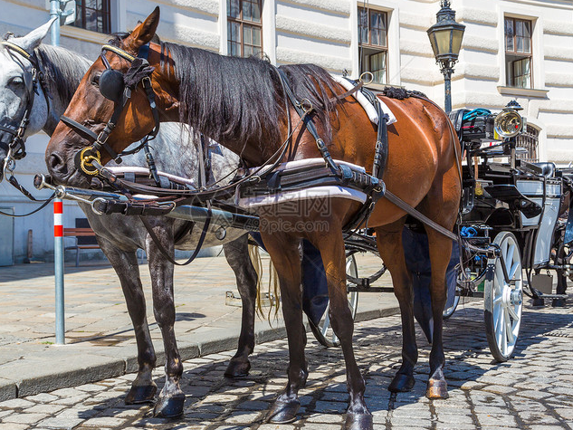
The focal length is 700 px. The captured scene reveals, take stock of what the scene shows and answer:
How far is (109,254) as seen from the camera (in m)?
4.27

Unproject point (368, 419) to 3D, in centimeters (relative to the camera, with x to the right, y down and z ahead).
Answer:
(41, 103, 353)

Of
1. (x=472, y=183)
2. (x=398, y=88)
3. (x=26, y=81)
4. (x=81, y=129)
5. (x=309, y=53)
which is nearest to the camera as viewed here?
(x=81, y=129)

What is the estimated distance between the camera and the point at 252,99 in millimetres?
3411

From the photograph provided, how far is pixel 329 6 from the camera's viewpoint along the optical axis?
56.8 feet

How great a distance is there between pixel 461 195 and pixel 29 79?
2.96 m

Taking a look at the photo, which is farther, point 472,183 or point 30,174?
point 30,174

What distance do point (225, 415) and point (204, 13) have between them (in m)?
12.6

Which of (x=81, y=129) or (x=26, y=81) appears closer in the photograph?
(x=81, y=129)

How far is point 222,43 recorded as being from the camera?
15422 mm

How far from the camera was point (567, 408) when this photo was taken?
4.02 meters

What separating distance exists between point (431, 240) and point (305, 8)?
1342 centimetres

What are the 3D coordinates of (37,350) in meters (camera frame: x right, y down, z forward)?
(-1.88, 1.02, 5.19)

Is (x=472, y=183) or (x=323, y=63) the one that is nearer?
(x=472, y=183)

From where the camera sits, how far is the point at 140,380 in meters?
4.23

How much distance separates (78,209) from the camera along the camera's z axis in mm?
13846

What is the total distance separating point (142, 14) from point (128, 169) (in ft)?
37.1

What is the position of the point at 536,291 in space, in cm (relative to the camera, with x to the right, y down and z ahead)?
(244, 75, 691)

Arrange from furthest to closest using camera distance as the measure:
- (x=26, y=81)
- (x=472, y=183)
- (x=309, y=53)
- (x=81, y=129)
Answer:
(x=309, y=53) > (x=472, y=183) > (x=26, y=81) > (x=81, y=129)

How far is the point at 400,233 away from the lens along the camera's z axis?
4.70 metres

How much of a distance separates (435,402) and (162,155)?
2.22m

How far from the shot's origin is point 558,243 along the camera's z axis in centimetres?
796

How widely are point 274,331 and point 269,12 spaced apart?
37.5 ft
